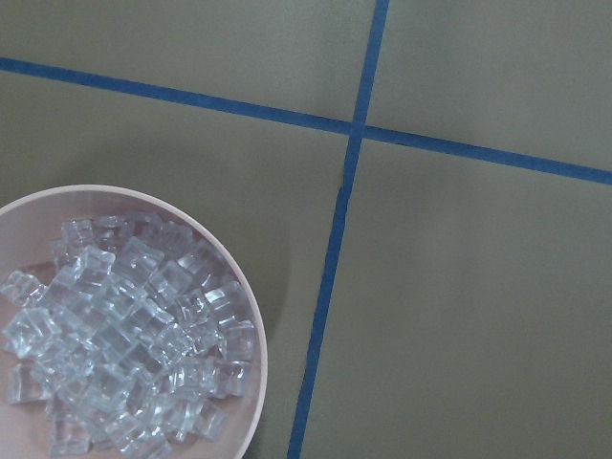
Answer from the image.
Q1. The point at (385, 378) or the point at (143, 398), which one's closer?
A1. point at (143, 398)

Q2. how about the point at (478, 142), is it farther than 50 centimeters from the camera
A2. No.

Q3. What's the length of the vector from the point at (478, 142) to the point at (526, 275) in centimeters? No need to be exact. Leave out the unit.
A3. 11

